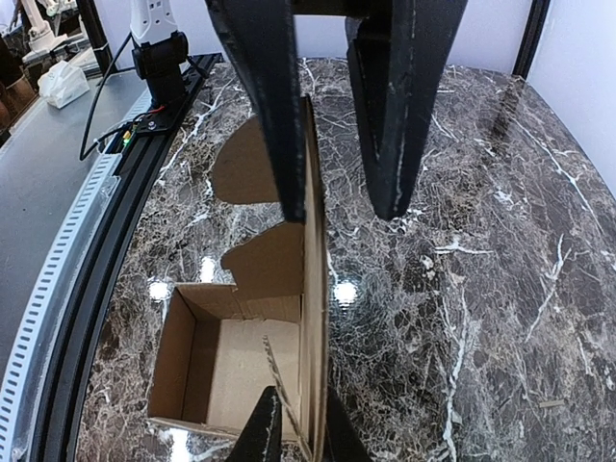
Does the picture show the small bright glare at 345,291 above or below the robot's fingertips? above
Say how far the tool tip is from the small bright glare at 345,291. 0.217m
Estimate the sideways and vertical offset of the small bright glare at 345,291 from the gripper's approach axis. right by 0.042m, then down by 0.095m
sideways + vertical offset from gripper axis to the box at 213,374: left by 0.073m, then down by 0.132m
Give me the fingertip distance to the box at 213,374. 0.190m
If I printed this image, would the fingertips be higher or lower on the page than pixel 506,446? higher
